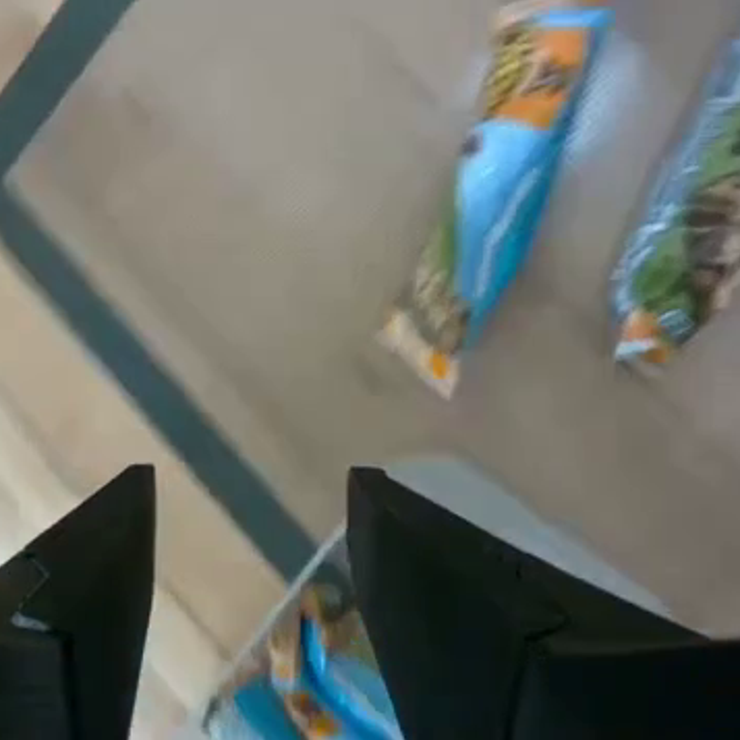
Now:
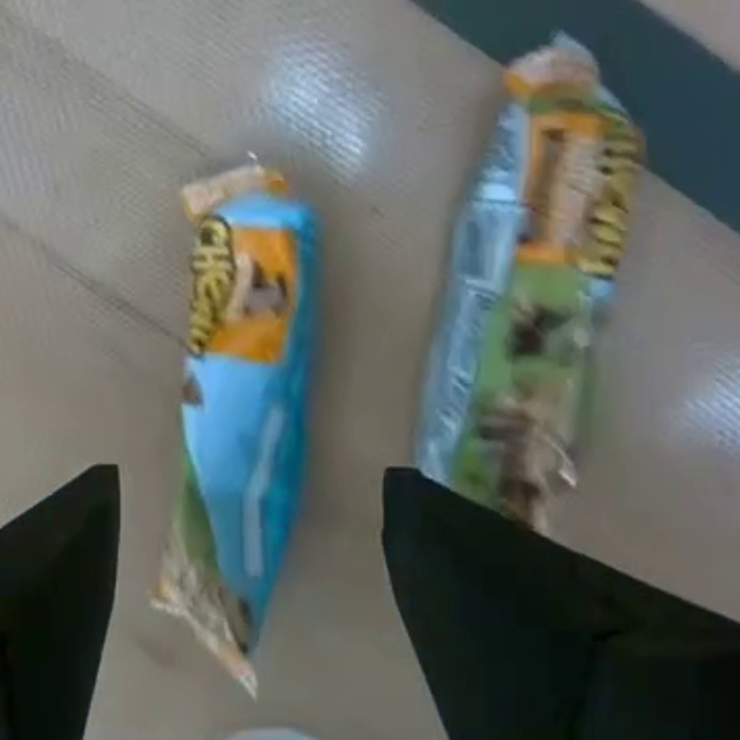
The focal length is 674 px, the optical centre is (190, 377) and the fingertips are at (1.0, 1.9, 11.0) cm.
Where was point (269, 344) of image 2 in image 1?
[543, 117]
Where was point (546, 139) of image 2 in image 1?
out of view
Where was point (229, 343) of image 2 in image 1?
[512, 112]
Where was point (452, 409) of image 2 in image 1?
[672, 197]
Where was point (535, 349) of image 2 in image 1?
out of view
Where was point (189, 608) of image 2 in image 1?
[414, 326]
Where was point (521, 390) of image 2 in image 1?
[737, 181]
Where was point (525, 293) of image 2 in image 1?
out of view
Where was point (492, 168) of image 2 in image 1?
out of view
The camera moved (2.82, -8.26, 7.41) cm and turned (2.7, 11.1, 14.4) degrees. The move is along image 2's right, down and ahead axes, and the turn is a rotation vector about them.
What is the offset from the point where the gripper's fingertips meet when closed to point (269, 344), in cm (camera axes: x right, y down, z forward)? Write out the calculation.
Same point in image 1: (543, 117)
Lens distortion: small
Without the rotation = (543, 117) rotated by (-2.7, -11.1, -14.4) degrees = (323, 112)
Shift in y = 112 − 344 = -232 px
Pixels from centre = 112 − 377 = -265 px
Depth = (focal length × move down − pixels from centre × move ahead) / shift = (674 × (-8.26) − (-265) × 7.41) / (-232) = (-5567.24 − (-1963.65)) / (-232) = -3603.59 / (-232) = 15.5 cm
Right of the camera = (x − centre x) × depth / focal length = (269 − 190) × 15.5 / 674 = 1.8 cm
Down from the camera = (y − centre y) × depth / focal length = (344 − 377) × 15.5 / 674 = -0.8 cm
From the fingertips = (right, down, depth) − fingertips = (1.8, -0.8, 15.5) − (1.0, 1.9, 11.0) = (0.8, -2.7, 4.5) cm
Between the fingers? no
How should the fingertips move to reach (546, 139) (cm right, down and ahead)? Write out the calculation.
Same point in image 1: out of view, so can't triangulate
Estimated depth ≈ 13.6 cm
Right of the camera = (x − centre x) × depth / focal length = (546 − 190) × 13.6 / 674 = 7.2 cm
Down from the camera = (y − centre y) × depth / focal length = (139 − 377) × 13.6 / 674 = -4.8 cm
From the fingertips = (right, down, depth) − fingertips = (7.2, -4.8, 13.6) − (1.0, 1.9, 11.0) = (6.2, -6.7, 2.6) cm
Between the fingers? no
